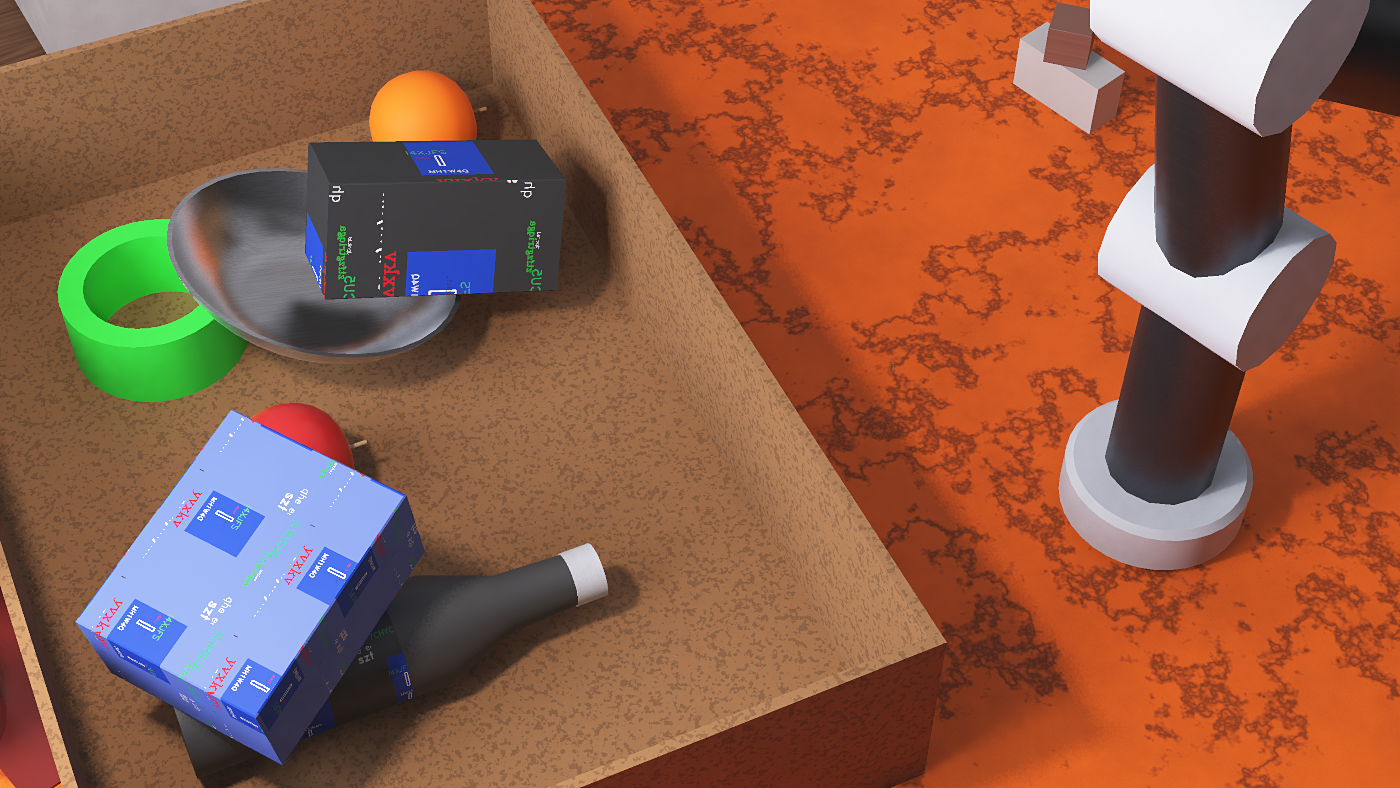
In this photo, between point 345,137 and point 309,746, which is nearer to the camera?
point 309,746

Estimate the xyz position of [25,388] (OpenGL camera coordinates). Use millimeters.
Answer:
(-401, 3, -1268)

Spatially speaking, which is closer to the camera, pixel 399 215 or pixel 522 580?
pixel 522 580

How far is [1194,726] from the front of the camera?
112.6 cm

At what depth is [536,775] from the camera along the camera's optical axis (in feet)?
3.61

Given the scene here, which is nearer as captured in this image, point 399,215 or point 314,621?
point 314,621

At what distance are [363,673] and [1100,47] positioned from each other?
2.353 ft

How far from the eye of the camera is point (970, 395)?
127.6 centimetres

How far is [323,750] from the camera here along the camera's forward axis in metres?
1.11

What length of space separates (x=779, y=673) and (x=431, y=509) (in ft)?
0.73

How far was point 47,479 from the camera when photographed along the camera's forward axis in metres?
1.22

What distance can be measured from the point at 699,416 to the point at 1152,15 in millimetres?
442

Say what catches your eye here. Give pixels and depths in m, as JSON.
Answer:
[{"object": "cube", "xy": [1069, 37], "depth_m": 1.396}, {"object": "box", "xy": [254, 585], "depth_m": 1.015}]

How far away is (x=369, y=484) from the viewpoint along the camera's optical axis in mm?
1040

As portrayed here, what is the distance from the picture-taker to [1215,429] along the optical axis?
44.73 inches

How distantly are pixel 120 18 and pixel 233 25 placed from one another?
1.06m

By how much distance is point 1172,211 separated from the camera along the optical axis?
1.01 metres

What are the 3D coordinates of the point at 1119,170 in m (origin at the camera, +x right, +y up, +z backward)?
(0.276, 0.147, -1.406)
